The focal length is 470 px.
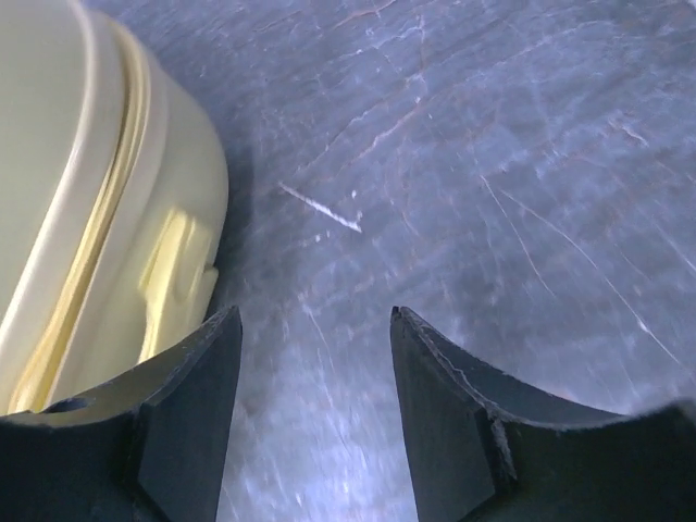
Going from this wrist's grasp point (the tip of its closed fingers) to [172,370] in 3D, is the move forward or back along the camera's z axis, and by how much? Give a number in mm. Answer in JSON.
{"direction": "back", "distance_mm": 60}

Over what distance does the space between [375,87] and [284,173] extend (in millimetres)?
80

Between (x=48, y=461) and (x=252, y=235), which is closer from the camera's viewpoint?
(x=48, y=461)

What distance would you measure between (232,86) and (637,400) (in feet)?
1.042

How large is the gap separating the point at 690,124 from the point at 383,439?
21.7 centimetres

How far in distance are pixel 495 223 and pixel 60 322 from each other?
21.5 cm

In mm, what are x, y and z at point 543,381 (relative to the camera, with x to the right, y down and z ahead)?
(93, 58, 231)

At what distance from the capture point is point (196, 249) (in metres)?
0.238

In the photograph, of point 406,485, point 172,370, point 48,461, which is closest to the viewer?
point 48,461

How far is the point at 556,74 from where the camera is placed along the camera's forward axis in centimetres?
26.1

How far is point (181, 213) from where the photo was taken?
23.1 cm

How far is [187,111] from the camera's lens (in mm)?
247

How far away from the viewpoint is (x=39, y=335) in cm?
19.1

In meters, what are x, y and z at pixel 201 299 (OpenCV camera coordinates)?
(-0.081, 0.021, 0.255)

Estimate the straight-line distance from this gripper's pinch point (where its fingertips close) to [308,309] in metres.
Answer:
0.136

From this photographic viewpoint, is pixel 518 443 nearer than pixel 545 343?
Yes

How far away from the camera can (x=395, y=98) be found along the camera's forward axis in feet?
0.965

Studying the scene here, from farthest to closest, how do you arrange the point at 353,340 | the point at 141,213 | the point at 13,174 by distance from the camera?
the point at 353,340 > the point at 141,213 > the point at 13,174

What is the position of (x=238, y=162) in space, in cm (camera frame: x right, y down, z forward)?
(-7.8, -7.0, 32.8)

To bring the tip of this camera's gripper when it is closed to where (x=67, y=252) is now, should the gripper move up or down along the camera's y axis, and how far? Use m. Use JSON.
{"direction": "up", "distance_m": 0.021}

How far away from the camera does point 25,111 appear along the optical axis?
0.180 metres

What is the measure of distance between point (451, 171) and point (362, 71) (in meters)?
0.096

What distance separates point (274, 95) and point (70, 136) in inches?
6.60

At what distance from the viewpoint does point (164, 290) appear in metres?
0.224

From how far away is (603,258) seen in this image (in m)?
0.233

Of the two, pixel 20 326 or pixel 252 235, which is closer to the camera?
pixel 20 326

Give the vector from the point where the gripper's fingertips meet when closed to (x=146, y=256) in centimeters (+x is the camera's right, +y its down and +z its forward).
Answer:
(-8.7, -2.0, 7.4)
